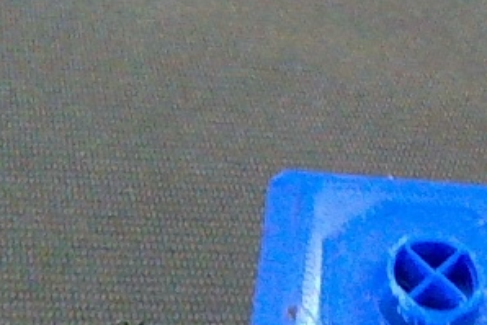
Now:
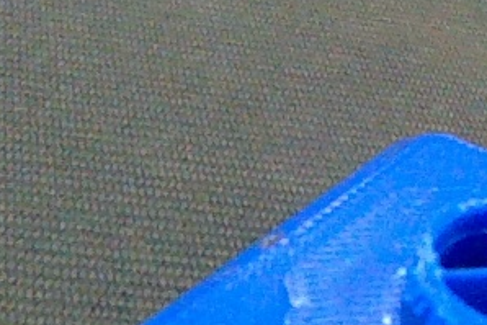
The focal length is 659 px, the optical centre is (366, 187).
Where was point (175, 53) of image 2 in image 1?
[108, 78]
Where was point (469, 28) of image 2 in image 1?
[349, 39]
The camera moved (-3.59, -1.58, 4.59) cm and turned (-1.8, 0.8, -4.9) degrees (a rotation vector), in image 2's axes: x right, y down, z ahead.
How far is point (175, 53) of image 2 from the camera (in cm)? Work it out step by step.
Same point in image 1: (108, 78)
Lens distortion: small
Corrected for the turn = (108, 78) rotated by (1.8, -0.8, 4.9) degrees = (107, 34)
Parallax in x = 107 - 175 = -68 px
Pixels from centre = 107 - 366 = -259 px
Depth = (focal length * move right - pixels from centre * move ahead) / parallax = (659 * (-3.59) - (-259) * 4.59) / (-68) = (-2365.81 - (-1188.81)) / (-68) = -1177 / (-68) = 17.3 cm
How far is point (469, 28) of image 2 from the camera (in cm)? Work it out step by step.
Same point in image 1: (349, 39)
Lens distortion: small
Corrected for the turn = (349, 39) rotated by (1.8, -0.8, 4.9) degrees = (353, 16)
Parallax in x = 353 - 469 = -116 px
Pixels from centre = 353 - 366 = -13 px
Depth = (focal length * move right - pixels from centre * move ahead) / parallax = (659 * (-3.59) - (-13) * 4.59) / (-116) = (-2365.81 - (-59.67)) / (-116) = -2306.14 / (-116) = 19.9 cm
